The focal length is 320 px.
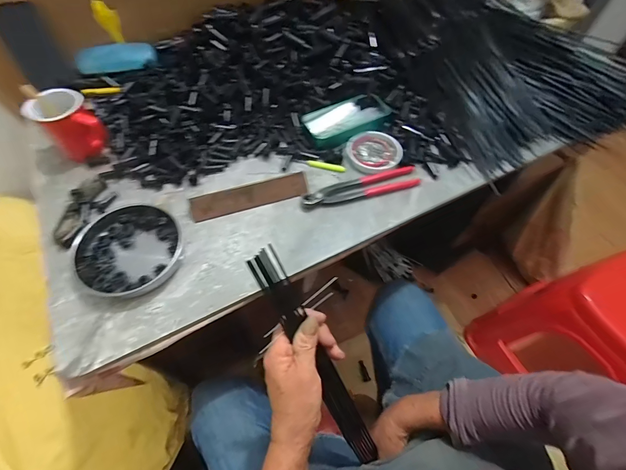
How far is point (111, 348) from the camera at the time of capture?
39.6 cm

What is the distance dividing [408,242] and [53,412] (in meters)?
1.422

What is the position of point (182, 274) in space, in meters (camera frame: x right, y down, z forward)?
(-0.182, 0.055, 0.449)

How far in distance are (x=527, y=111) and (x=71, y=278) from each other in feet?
2.702

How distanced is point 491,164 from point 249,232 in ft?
1.467

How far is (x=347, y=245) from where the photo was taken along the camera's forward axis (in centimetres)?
48.2

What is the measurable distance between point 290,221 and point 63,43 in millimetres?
599

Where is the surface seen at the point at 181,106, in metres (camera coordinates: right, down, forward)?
(-0.237, -0.231, 0.578)

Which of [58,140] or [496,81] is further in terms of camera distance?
[496,81]

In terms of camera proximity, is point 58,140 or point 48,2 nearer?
point 58,140

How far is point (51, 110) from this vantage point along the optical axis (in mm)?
520

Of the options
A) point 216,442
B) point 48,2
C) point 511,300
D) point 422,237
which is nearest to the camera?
point 216,442

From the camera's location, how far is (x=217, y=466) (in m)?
0.513

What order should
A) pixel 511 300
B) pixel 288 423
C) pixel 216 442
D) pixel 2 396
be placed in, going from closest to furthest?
pixel 288 423
pixel 216 442
pixel 2 396
pixel 511 300

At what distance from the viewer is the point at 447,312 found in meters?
1.314

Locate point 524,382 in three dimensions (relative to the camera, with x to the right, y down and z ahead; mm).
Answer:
(249, 173, 378)

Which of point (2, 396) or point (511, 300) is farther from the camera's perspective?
point (511, 300)

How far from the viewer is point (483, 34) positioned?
685mm

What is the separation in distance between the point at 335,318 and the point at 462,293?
1.842ft

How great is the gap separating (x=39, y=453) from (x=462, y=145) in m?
1.058

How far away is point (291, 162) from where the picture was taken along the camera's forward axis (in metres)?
0.565

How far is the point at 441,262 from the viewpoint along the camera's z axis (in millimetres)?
1581

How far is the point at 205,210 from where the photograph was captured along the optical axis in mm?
491
